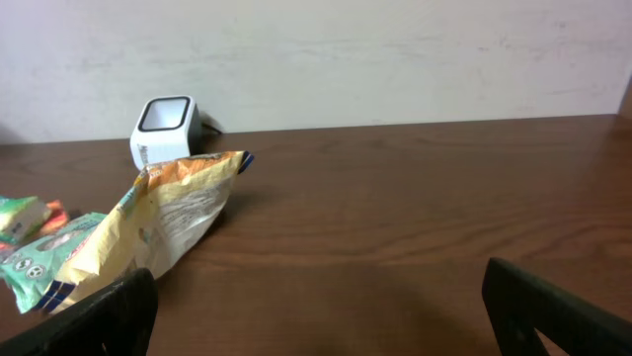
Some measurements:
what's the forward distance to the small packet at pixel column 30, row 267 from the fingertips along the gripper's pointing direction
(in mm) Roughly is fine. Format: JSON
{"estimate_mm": 155}

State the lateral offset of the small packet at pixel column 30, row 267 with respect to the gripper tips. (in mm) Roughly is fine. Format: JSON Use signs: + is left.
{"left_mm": 259}

